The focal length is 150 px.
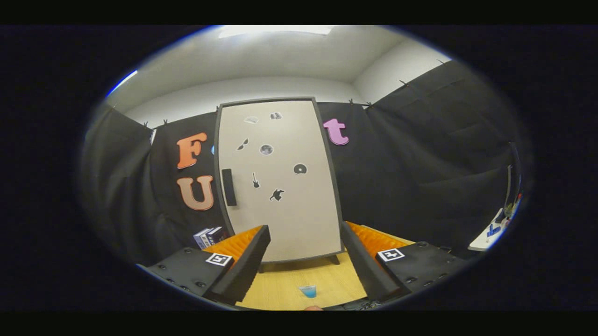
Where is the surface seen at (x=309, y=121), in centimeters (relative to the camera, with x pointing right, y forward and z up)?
(2.5, 55.6, 23.4)

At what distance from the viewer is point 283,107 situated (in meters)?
0.554

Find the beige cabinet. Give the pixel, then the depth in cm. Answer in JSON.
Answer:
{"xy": [289, 210], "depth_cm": 50.1}

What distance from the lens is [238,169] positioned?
1.612 feet

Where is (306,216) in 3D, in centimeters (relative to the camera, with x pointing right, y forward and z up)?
(1.4, 50.6, -16.6)

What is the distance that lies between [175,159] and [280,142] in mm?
1053

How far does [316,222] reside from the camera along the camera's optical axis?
508 millimetres

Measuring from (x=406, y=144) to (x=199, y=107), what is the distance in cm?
216.2

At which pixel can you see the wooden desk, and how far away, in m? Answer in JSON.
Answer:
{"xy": [285, 284], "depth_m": 0.453}

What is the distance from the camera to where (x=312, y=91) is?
1.703 m

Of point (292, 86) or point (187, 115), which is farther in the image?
point (292, 86)

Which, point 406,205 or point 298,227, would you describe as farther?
point 406,205

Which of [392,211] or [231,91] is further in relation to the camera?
[231,91]

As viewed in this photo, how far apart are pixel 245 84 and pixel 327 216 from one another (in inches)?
76.57

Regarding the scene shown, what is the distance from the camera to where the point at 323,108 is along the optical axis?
1.290 meters

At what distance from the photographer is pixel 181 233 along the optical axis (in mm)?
844

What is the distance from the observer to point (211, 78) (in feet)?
4.500

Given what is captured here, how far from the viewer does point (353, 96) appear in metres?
1.831

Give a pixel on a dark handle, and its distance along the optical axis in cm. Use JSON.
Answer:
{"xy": [229, 187], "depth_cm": 46.5}

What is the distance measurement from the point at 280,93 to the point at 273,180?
1.586 m
